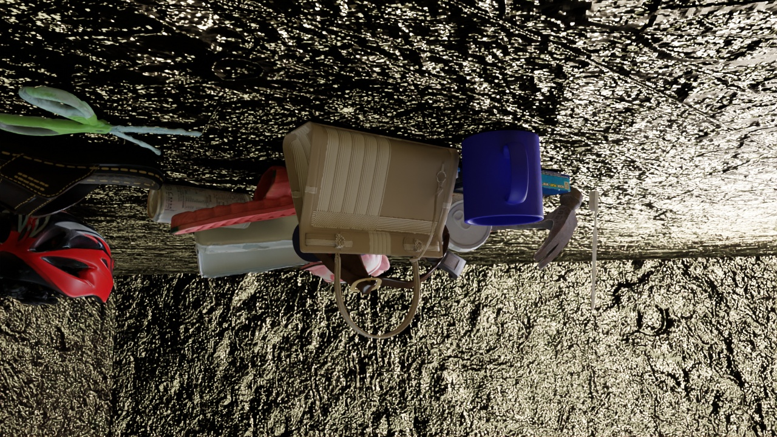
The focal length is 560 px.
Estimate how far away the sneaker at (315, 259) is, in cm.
77.9
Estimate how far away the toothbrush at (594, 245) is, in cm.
84.1
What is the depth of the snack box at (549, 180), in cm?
72.1
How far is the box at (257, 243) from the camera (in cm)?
96.9
